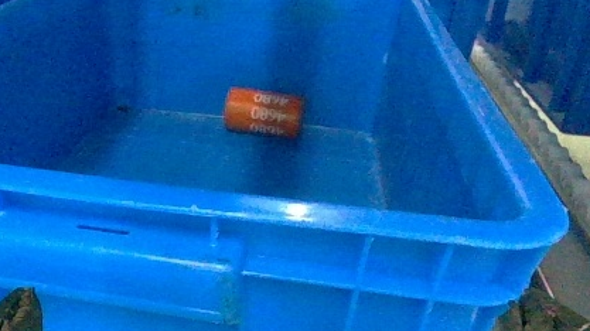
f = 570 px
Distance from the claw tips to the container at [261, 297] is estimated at 11 centimeters.
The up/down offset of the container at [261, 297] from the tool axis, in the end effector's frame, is 7 centimeters down.
